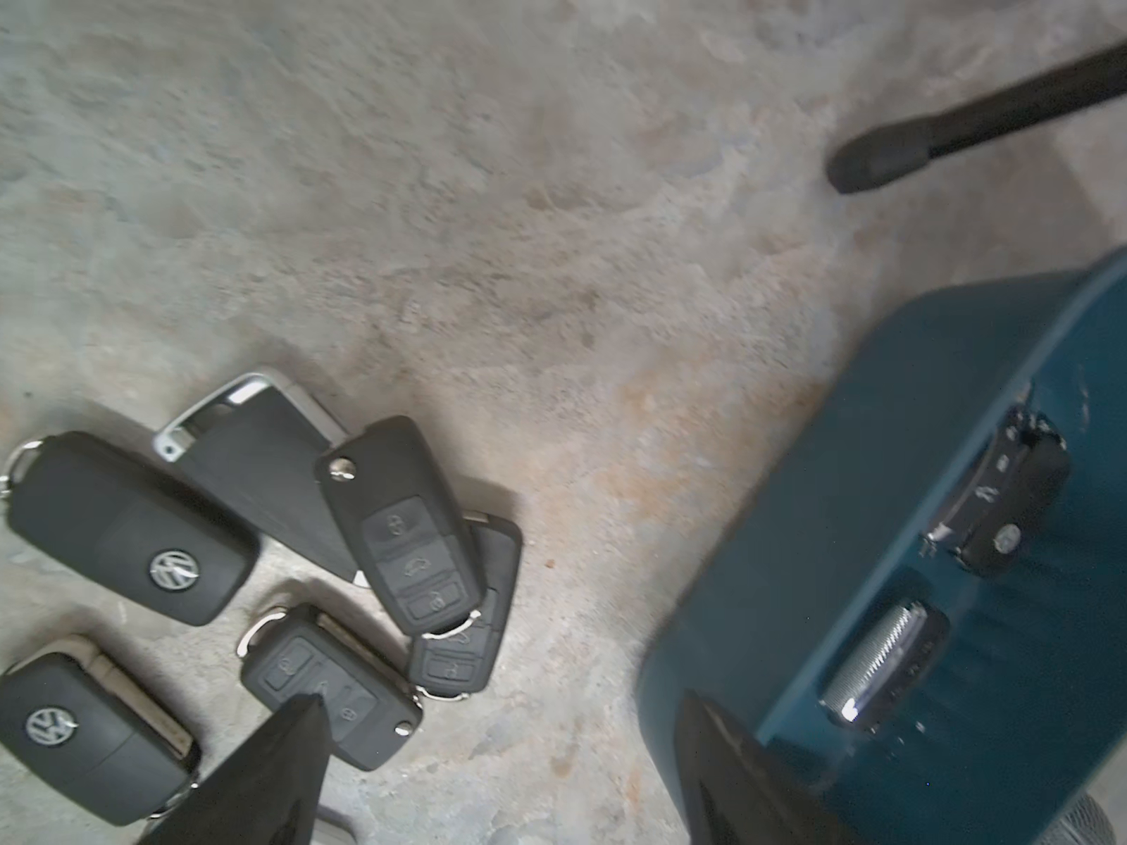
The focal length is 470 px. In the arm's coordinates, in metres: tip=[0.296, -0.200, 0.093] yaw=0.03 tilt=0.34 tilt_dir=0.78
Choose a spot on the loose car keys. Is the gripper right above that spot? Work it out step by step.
Loose car keys: pixel (396, 526)
Where the gripper would land: (462, 579)
Offset right in the picture ~ -0.018 m
Offset up in the picture ~ 0.018 m
Picture right, in the arm's axes = (cos(yaw), sin(yaw)) = (cos(0.03), sin(0.03)) = (1.000, 0.030)
Picture up, in the arm's axes = (-sin(yaw), cos(yaw)) = (-0.030, 1.000)
Move = offset right * picture right + offset up * picture up = -0.018 * (1.000, 0.030) + 0.018 * (-0.030, 1.000) = (-0.019, 0.017) m
New position = tip + move = (0.296, -0.200) + (-0.019, 0.017) = (0.277, -0.183) m
Length of the move = sqrt((-0.019)**2 + 0.017**2) = 0.025 m
Lined up (within 0.02 m)? 0.025 >= 0.02, so no
